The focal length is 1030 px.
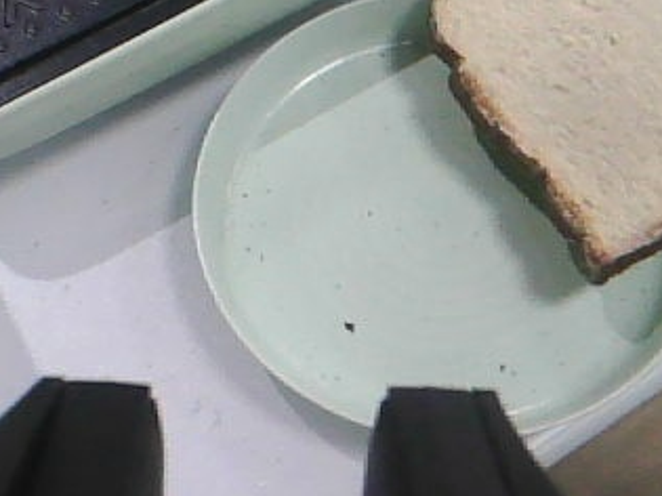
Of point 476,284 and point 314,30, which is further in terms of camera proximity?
point 314,30

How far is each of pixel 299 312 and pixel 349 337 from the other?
0.068ft

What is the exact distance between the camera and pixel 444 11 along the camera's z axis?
0.388m

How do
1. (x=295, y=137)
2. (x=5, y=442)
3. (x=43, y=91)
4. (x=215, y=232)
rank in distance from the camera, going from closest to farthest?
(x=5, y=442), (x=43, y=91), (x=215, y=232), (x=295, y=137)

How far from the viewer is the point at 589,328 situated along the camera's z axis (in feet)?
1.226

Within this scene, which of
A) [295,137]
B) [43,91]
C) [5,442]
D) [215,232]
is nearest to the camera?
[5,442]

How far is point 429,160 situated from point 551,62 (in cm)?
5.9

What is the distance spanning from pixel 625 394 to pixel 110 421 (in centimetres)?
28.5

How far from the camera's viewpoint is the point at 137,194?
405 millimetres

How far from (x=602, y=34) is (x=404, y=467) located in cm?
31.6

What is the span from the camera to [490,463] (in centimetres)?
10.0

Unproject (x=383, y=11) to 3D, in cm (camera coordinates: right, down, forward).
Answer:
(2.1, -9.6, 41.8)

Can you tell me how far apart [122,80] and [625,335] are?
20.3cm

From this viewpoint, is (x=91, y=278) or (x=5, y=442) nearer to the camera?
(x=5, y=442)

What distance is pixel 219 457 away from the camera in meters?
0.361

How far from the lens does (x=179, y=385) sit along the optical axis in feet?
1.221

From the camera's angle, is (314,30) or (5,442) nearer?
(5,442)

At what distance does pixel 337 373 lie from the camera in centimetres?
36.8

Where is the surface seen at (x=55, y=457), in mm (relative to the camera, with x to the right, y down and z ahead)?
(-26, 20, 98)

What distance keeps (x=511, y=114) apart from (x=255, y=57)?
116 millimetres

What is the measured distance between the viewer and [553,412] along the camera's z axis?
35.6 centimetres

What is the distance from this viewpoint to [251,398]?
0.370 metres

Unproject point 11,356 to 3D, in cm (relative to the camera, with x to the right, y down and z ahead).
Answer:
(-11.9, 4.0, 37.8)
